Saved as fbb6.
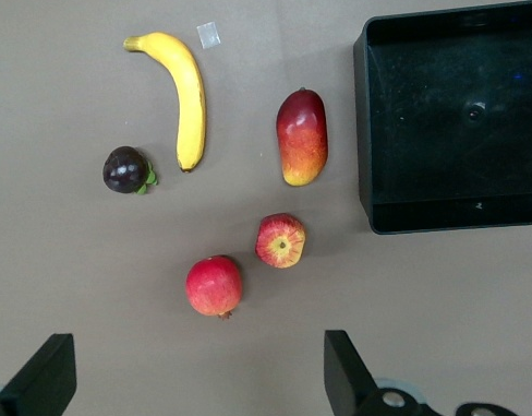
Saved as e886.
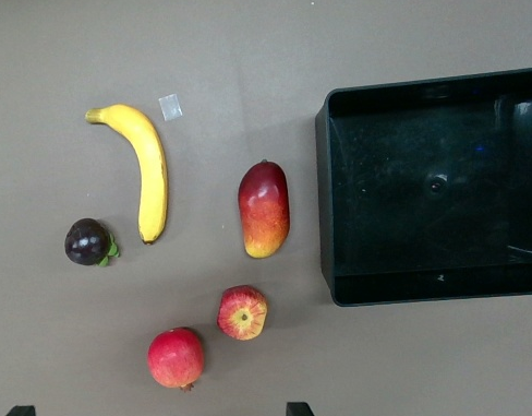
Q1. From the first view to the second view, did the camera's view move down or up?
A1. up

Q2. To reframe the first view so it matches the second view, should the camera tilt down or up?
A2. up

